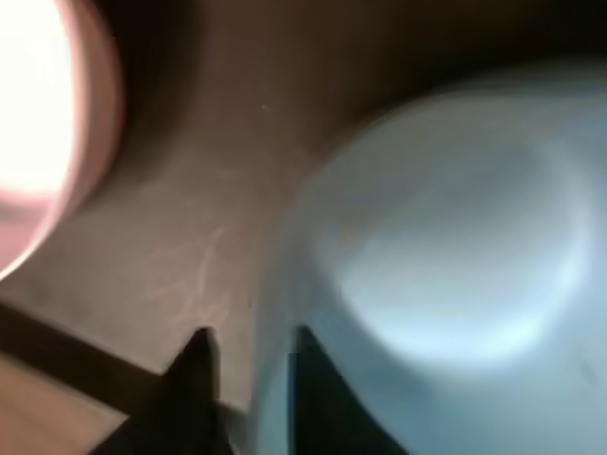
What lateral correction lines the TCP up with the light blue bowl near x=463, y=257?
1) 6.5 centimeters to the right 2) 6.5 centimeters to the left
1
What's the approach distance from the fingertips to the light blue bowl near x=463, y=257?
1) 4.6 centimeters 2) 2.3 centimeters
1
